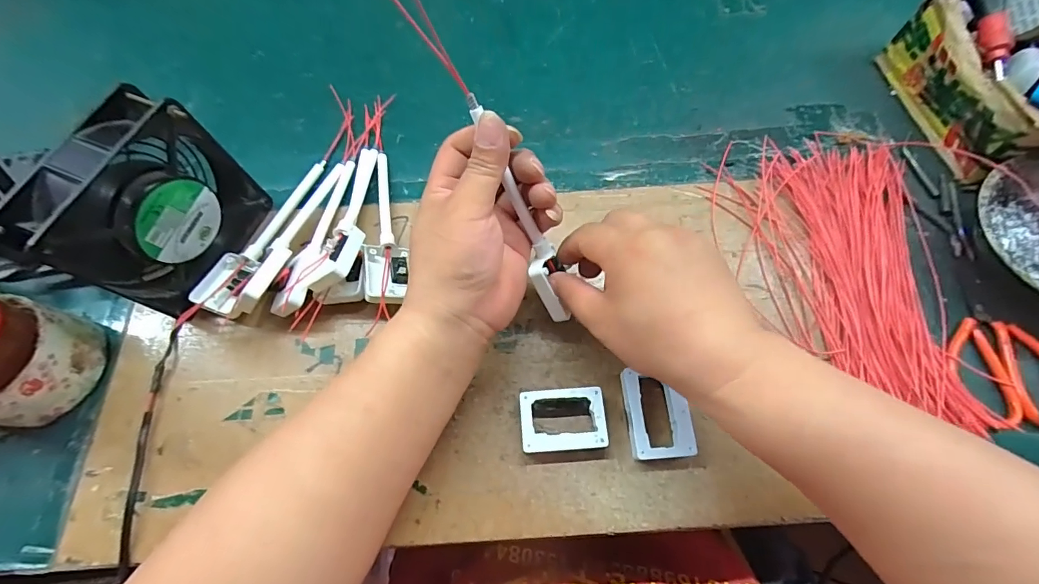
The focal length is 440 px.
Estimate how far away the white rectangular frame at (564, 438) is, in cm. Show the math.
Opposite edges: (519, 419), (606, 419)
True size ≈ 6.0 cm
Size in the image = 606 − 519 = 87 px
Depth = focal length × true size ÷ size in the image = 440 × 6.0 ÷ 87 = 30.3 cm
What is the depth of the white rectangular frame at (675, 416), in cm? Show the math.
Opposite edges: (629, 368), (645, 461)
True size ≈ 6.4 cm
Size in the image = √((645 − 629)² + (461 − 368)²) = 94 px
Depth = focal length × true size ÷ size in the image = 440 × 6.4 ÷ 94 = 30.0 cm
